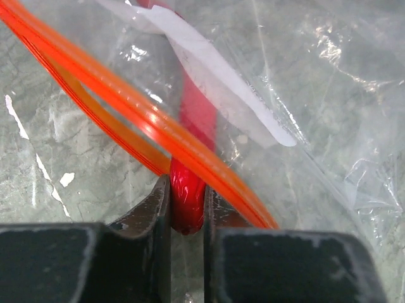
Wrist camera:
The estimated depth of pixel [288, 213] from the camera is 16 centimeters.
Along the camera's viewing axis, pixel [308, 37] is 19 centimeters out.
In this image, the depth of pixel [370, 240] is roughly 17 centimeters.
Depth-wise, of pixel [236, 9] and pixel [188, 73], the nearer is pixel [188, 73].
In this image, the depth of pixel [254, 33] is roughly 18 centimeters.
Seen from the camera, pixel [111, 139] lies at a depth of 15 centimeters.
